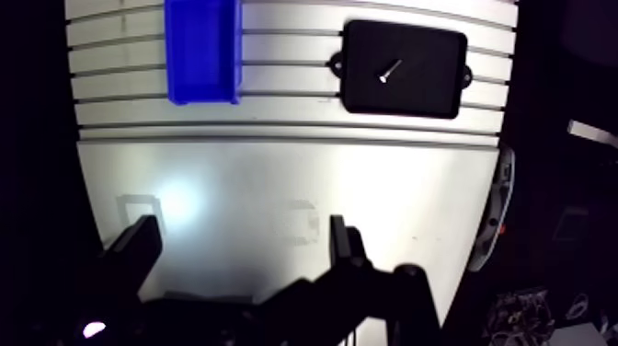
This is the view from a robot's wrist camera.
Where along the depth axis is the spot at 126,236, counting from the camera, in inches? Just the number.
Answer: 5.5
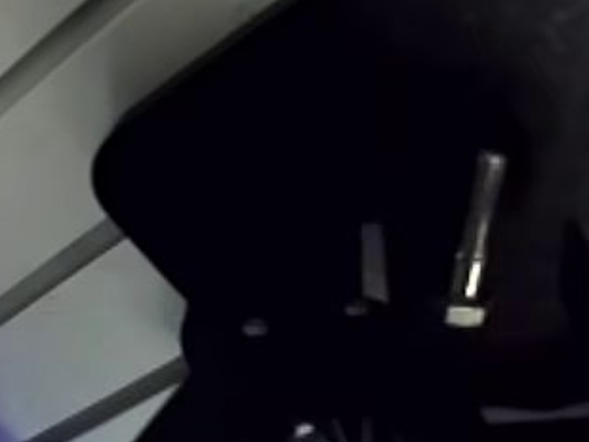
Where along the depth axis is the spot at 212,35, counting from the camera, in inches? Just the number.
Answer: 7.0
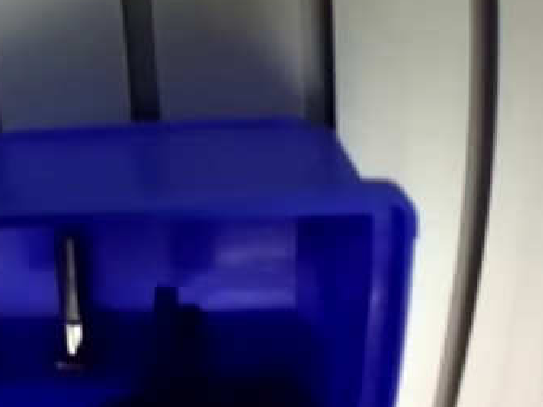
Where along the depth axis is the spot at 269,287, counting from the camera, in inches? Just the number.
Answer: 7.7
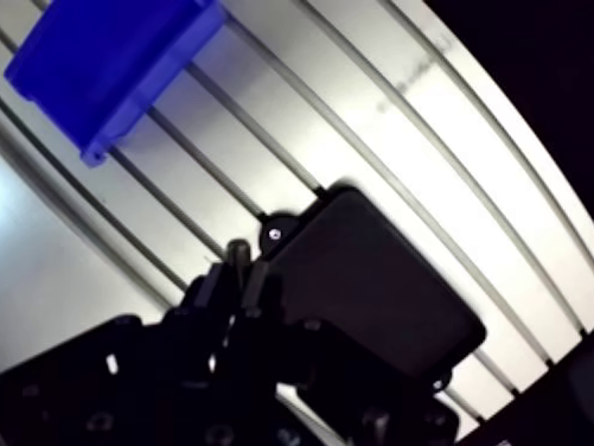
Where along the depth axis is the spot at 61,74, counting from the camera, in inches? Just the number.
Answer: 13.6
